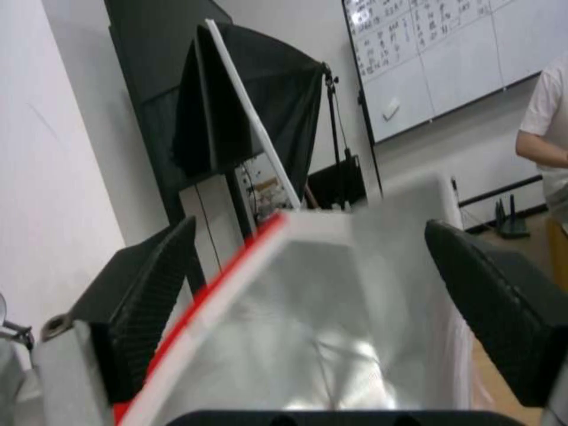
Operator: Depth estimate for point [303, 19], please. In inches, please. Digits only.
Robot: 93.7
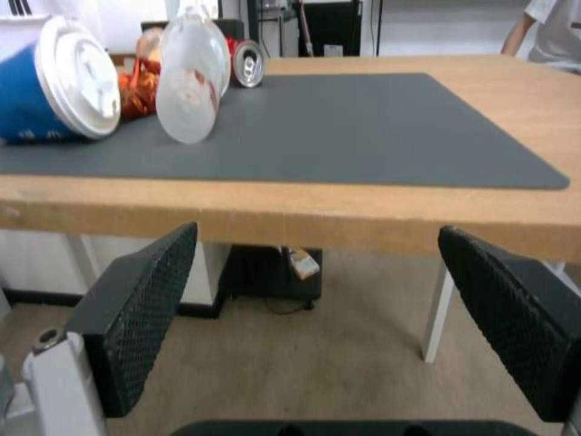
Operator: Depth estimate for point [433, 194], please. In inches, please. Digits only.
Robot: 7.3
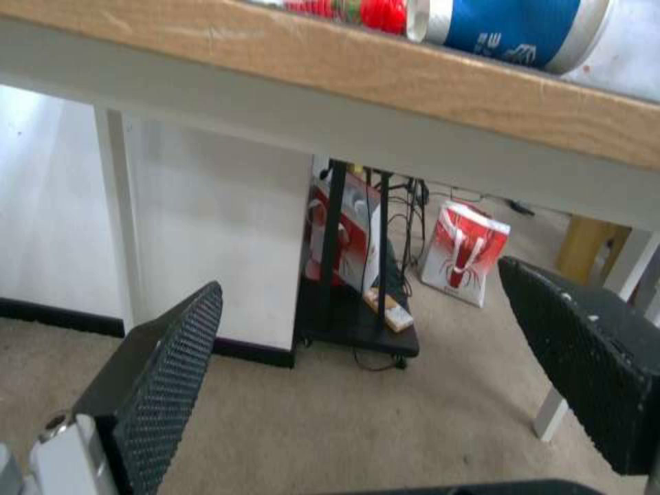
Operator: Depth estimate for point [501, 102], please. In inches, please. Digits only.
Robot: 5.8
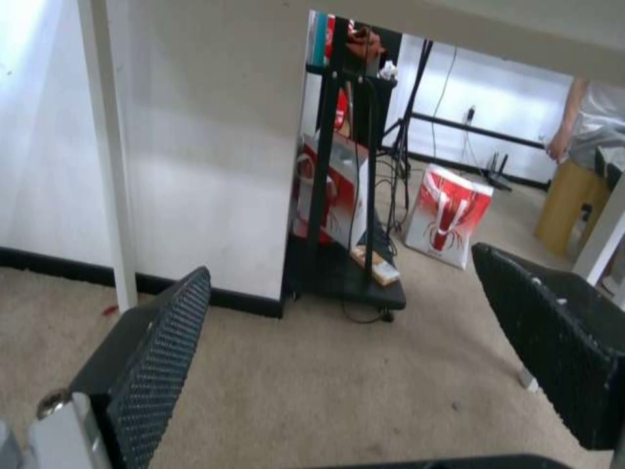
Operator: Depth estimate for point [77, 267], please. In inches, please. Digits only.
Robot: 36.2
